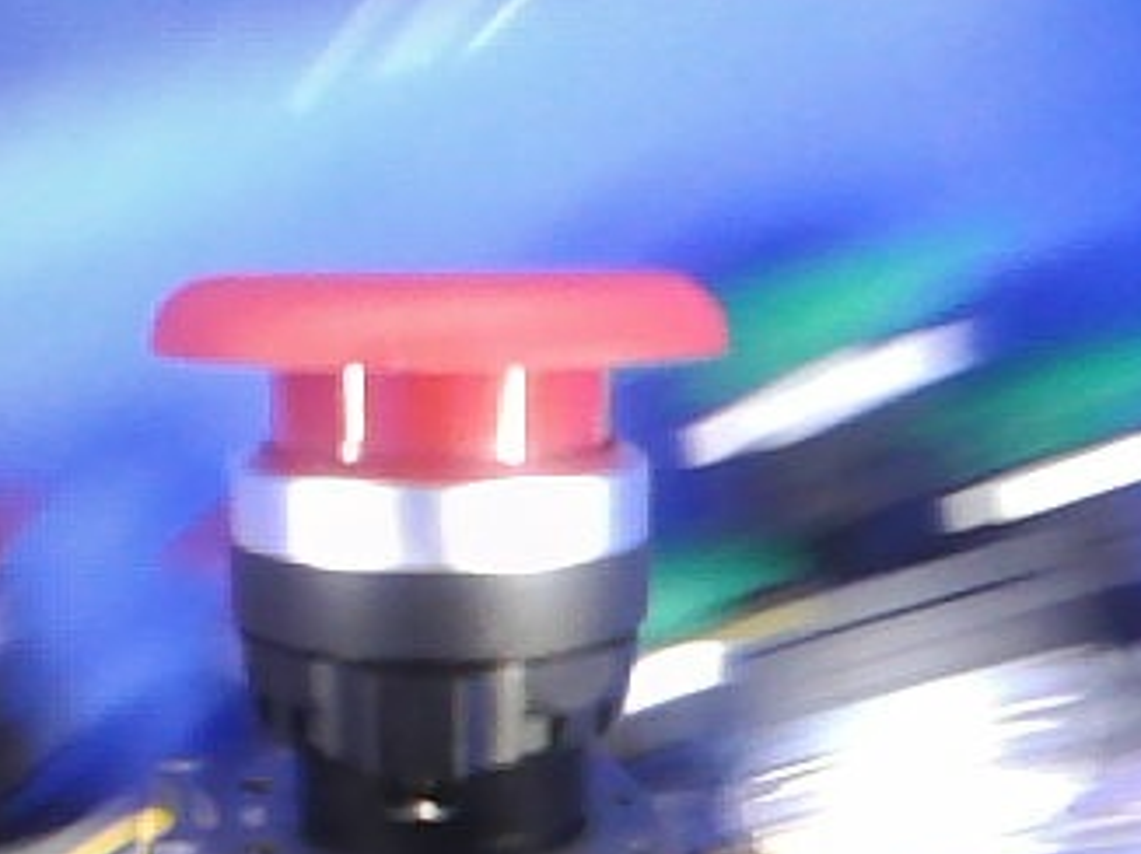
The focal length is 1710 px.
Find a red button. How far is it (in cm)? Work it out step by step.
Position in the image: (414, 372)
Edges: (439, 274), (439, 477)
Span in the image = 477 - 274 = 203 px
Actual span ~ 1.2 cm
Distance from the camera = focal length * actual span / span in the image = 1710 * 1.2 / 203 = 10.1 cm
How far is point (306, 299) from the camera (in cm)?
10.6
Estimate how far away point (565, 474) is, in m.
0.11
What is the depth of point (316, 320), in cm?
10.5
